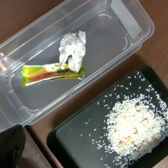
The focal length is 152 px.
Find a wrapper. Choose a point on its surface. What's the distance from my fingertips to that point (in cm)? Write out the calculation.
Where the fingertips would meet: at (97, 138), depth: about 9.5 cm
Wrapper: at (53, 73), depth: about 32.4 cm
Forward = object depth - fingertip depth = 32.4 - 9.5 = 22.9 cm
Right of the fingertips: about -9.5 cm
Down from the fingertips: about -5.5 cm
Straight-line distance = sqrt(forward^2 + right^2 + down^2) = sqrt(22.9^2 + (-9.5)^2 + (-5.5)^2) = 25.4 cm
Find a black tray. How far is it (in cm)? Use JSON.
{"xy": [76, 140], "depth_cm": 34.7}
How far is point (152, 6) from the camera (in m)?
0.36
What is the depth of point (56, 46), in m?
0.35
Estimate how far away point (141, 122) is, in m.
0.35
